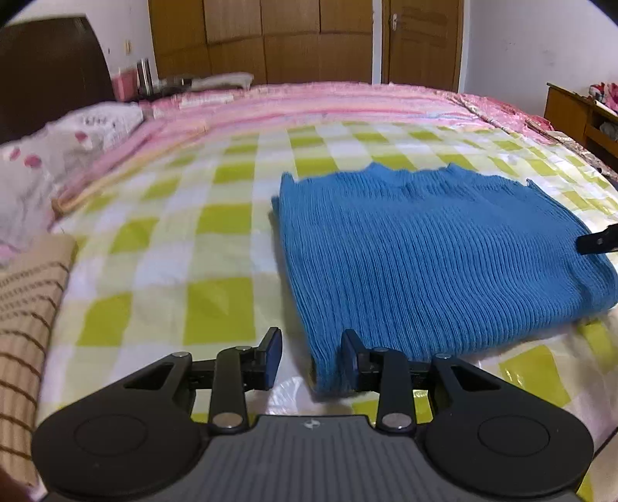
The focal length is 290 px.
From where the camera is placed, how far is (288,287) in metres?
0.22

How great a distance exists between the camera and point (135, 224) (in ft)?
0.96

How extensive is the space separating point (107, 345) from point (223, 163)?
30.8cm

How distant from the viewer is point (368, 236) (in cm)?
21.1

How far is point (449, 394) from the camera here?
2.67 inches

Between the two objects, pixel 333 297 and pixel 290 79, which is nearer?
pixel 333 297

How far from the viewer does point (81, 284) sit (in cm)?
23.2

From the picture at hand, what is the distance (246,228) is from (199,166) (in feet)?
0.67

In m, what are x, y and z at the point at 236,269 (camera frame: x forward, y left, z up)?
(0.234, 0.062, -0.001)

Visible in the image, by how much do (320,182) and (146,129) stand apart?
63.7 centimetres

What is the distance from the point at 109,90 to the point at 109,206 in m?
1.13

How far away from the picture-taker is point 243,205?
0.30m

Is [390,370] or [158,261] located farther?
[158,261]

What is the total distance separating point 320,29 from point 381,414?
2.37m

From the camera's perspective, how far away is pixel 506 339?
16.3cm

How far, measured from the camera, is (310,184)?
284 millimetres

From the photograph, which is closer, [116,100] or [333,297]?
[333,297]

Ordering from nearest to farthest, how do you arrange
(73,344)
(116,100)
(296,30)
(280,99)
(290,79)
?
(73,344), (280,99), (116,100), (296,30), (290,79)

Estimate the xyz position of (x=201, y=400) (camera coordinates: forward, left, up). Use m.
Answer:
(0.152, 0.066, -0.080)

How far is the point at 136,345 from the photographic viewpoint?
0.19 m

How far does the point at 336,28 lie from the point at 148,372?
7.818 ft

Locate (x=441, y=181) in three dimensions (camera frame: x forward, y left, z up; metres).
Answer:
(0.310, -0.155, 0.104)

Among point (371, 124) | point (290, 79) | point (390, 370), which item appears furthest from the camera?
point (290, 79)
